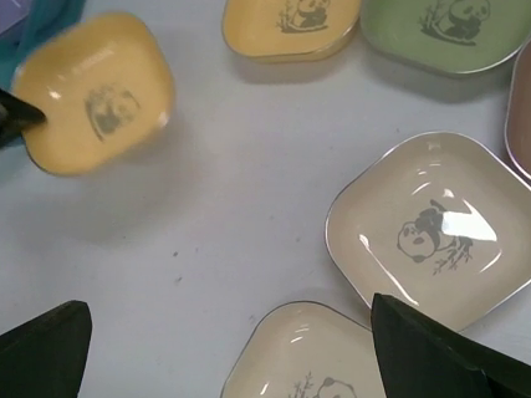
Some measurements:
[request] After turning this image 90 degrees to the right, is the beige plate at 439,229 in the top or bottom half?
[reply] bottom
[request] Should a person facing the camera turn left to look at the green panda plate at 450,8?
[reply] yes
